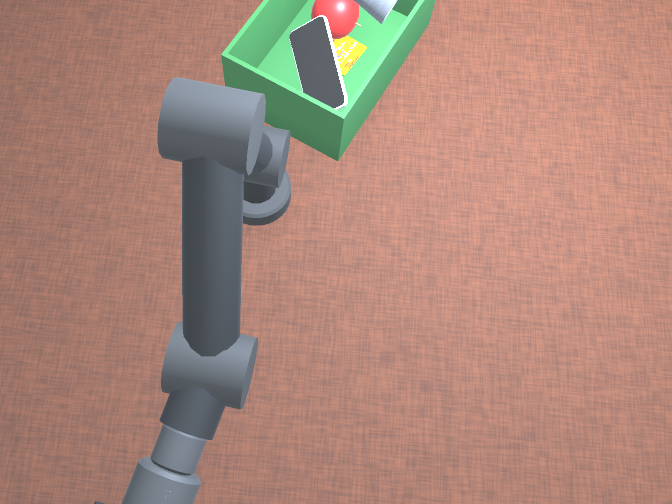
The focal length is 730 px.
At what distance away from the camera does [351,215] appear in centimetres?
107.0

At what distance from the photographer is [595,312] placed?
40.92 inches

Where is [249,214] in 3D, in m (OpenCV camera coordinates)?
(-0.123, -0.053, 1.022)

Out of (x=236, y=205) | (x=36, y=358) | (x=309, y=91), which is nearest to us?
(x=236, y=205)

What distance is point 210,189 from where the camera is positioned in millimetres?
660

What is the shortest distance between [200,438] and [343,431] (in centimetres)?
27.7

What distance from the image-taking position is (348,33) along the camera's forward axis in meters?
1.153

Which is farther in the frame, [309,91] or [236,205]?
[309,91]

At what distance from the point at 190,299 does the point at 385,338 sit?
37.7 centimetres

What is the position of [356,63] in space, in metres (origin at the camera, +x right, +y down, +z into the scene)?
(0.032, -0.302, 1.166)

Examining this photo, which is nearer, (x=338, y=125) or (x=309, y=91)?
(x=338, y=125)

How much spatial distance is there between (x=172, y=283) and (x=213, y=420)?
13.07 inches

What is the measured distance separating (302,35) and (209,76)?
0.161 m

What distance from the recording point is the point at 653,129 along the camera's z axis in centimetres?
115.8

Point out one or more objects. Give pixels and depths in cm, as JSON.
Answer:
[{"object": "phone", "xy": [318, 63], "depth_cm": 110.4}]

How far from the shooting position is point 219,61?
1.155 meters

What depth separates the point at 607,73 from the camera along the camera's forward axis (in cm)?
119.2

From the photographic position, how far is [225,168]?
659 mm
